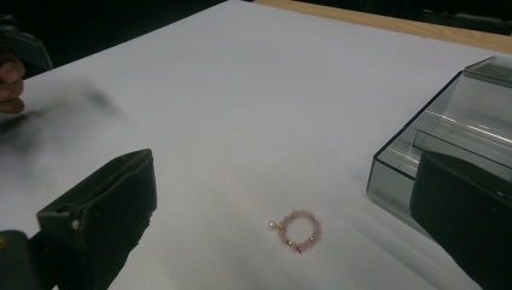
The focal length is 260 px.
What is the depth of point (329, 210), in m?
0.179
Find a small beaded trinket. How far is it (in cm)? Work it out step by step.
Pixel: (300, 247)
Endpoints: (282, 241), (313, 216)
Size in pixels = √((313 − 282)² + (241 − 216)²) = 40 px
Physical size ≈ 2.7 cm
Distance from the camera = focal length × physical size / size in pixels = 260 × 2.7 / 40 = 17.6 cm
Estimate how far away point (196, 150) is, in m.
0.239
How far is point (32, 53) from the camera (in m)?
0.237
